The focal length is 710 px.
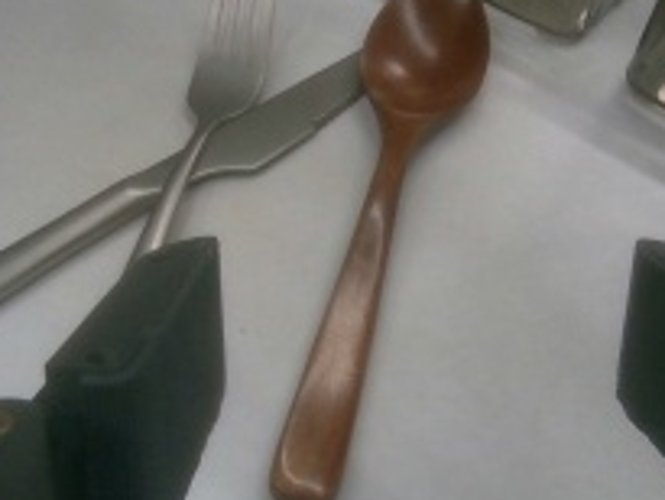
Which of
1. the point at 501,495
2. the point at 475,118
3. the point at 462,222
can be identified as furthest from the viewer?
the point at 475,118

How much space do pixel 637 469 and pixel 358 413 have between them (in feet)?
0.219

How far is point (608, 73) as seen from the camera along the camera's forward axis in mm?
241

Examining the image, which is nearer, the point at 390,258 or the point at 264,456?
the point at 264,456

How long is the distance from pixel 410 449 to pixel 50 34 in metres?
0.193

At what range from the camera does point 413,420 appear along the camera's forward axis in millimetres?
170

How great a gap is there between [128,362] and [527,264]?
0.146 meters

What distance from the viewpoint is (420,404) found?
0.567 feet

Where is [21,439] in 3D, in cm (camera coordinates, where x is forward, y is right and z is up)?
(6.5, -2.8, -1.7)

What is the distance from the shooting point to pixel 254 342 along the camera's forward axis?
0.183 metres

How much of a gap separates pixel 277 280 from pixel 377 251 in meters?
0.029

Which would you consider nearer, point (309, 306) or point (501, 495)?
point (501, 495)

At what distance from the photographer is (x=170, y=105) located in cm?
23.3

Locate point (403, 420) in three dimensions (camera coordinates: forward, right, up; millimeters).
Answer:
(170, 17, -41)

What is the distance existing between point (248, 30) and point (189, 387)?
181 millimetres

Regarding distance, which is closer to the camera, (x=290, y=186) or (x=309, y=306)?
(x=309, y=306)

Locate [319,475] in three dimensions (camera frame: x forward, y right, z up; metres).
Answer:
(0.156, -0.003, -0.050)

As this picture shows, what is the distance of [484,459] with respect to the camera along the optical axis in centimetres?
16.5

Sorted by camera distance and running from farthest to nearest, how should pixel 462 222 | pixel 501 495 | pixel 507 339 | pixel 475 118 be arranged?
1. pixel 475 118
2. pixel 462 222
3. pixel 507 339
4. pixel 501 495

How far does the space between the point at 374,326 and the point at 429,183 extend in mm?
55

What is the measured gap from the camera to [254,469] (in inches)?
6.46

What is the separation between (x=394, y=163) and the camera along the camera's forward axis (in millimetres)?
203

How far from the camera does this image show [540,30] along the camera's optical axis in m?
0.254
